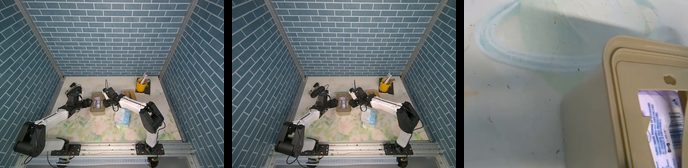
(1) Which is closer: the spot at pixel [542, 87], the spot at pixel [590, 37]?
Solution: the spot at pixel [542, 87]
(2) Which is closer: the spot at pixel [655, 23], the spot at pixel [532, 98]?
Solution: the spot at pixel [532, 98]
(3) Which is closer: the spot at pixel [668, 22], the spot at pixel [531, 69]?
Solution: the spot at pixel [531, 69]
